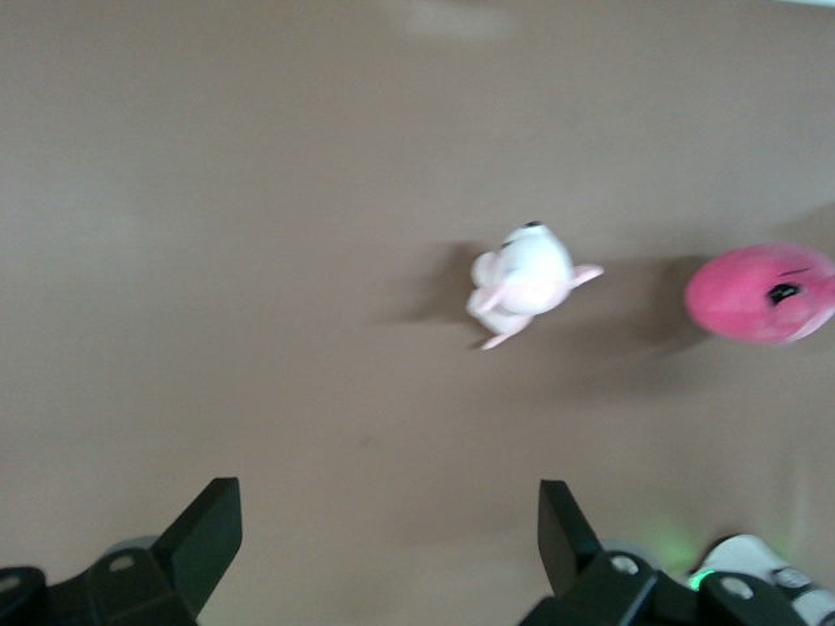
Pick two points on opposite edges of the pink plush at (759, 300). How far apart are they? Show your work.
Actual span: about 14.1 cm
Edges: (759, 245), (759, 342)
Span in the image = 342 - 245 = 97 px
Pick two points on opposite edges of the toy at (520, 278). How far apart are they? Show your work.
Actual span: about 9.5 cm
Edges: (500, 250), (544, 312)
Span in the image = sqrt((544 - 500)^2 + (312 - 250)^2) = 76 px
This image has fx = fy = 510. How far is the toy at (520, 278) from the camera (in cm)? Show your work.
Depth = focal length * actual span / span in the image = 510 * 9.5 / 76 = 63.8 cm
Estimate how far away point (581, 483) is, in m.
0.829
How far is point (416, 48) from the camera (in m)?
0.698
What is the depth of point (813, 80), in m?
0.858
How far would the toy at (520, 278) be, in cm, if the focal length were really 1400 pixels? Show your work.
Depth = focal length * actual span / span in the image = 1400 * 9.5 / 76 = 175.0 cm
